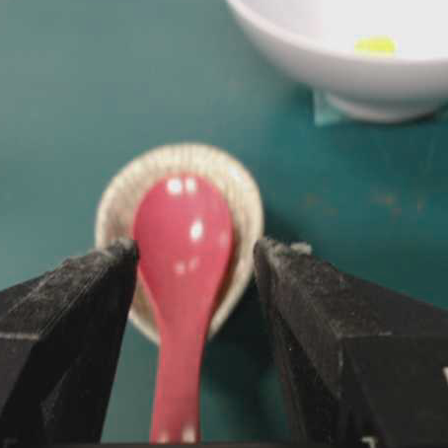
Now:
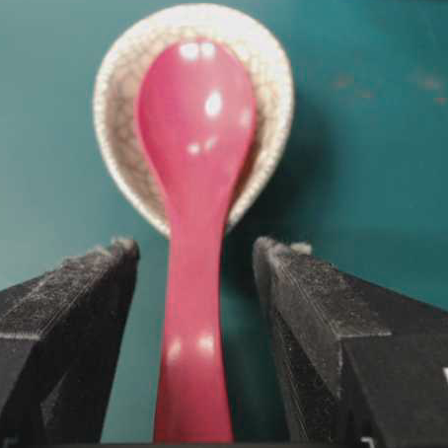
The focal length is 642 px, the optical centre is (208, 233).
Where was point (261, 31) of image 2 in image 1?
[236, 164]
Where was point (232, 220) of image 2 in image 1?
[213, 328]
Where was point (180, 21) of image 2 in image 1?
[167, 160]
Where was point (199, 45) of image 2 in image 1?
[183, 180]
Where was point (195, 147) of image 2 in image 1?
[181, 267]
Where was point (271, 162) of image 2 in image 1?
[246, 275]
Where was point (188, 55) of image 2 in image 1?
[174, 189]
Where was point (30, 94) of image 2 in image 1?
[42, 225]
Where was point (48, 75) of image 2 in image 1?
[58, 208]
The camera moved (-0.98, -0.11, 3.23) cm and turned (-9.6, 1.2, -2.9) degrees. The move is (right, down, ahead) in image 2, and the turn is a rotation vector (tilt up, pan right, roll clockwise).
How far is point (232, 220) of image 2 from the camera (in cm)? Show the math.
Same point in image 1: (213, 328)
Lens distortion: small
Corrected for the turn = (213, 328) rotated by (9.6, -1.2, 2.9) degrees = (197, 220)
Parallax in x = 197 - 232 = -35 px
Pixels from centre = 197 - 208 = -11 px
Depth = (focal length * move right - pixels from centre * move ahead) / parallax = (642 * (-0.98) - (-11) * 3.23) / (-35) = (-629.16 - (-35.53)) / (-35) = -593.63 / (-35) = 17.0 cm
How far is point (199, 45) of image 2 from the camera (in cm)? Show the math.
Same point in image 1: (183, 180)
Lens distortion: small
Corrected for the turn = (183, 180) rotated by (9.6, -1.2, 2.9) degrees = (174, 67)
Parallax in x = 174 - 199 = -25 px
Pixels from centre = 174 - 208 = -34 px
Depth = (focal length * move right - pixels from centre * move ahead) / parallax = (642 * (-0.98) - (-34) * 3.23) / (-25) = (-629.16 - (-109.82)) / (-25) = -519.34 / (-25) = 20.8 cm
